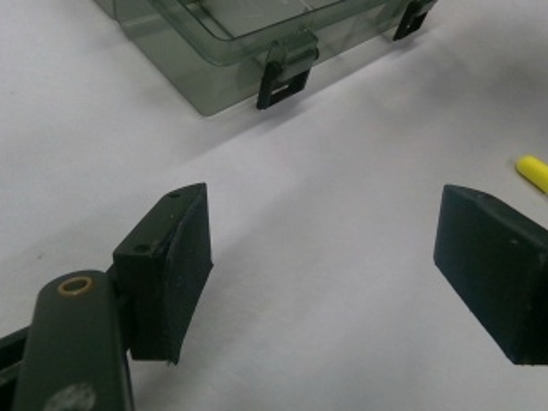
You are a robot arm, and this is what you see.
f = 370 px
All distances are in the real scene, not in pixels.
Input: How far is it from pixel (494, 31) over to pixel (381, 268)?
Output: Around 24.6 cm
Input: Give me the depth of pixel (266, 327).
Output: Around 12.7 cm
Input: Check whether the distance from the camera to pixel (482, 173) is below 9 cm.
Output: No
